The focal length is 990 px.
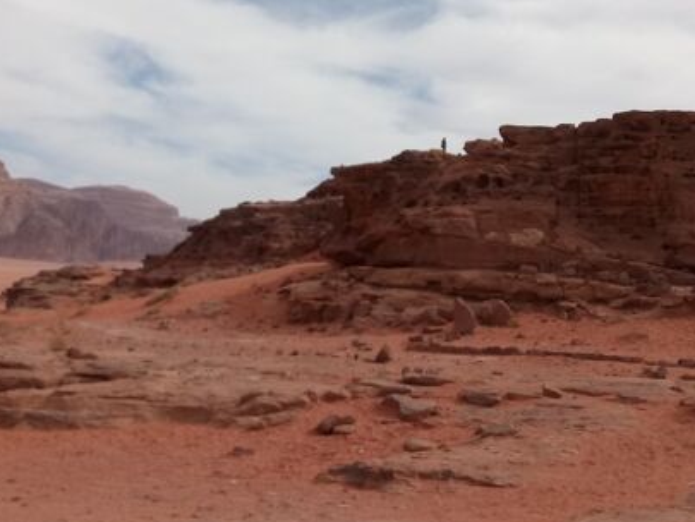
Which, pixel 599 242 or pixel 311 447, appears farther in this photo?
pixel 599 242

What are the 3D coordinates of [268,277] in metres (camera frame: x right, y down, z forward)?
(-2.30, 0.48, 28.87)

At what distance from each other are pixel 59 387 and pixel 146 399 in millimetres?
1300

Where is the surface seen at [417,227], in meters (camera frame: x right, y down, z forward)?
(1.65, -0.79, 23.48)

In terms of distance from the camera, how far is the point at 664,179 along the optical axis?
75.6ft

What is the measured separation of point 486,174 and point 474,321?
5773mm

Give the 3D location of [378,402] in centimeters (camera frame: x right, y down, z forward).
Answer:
(40, 187, 1319)

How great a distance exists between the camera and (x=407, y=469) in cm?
1031

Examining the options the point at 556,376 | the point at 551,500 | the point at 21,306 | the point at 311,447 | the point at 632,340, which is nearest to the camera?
the point at 551,500

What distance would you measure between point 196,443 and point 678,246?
46.6 feet

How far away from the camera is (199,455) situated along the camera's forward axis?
454 inches

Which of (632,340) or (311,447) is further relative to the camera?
(632,340)

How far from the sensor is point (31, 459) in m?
11.3

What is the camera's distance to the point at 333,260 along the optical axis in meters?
27.4

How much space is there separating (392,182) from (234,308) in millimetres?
6086

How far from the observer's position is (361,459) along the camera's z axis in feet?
36.5

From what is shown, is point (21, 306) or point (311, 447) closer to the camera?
point (311, 447)

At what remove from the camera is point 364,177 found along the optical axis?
2876 cm

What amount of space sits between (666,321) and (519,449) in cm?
938

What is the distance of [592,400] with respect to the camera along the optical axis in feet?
43.0

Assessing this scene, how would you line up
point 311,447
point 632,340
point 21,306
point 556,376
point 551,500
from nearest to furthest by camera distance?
1. point 551,500
2. point 311,447
3. point 556,376
4. point 632,340
5. point 21,306

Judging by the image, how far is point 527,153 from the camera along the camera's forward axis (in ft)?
81.3

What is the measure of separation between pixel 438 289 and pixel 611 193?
4.76 m
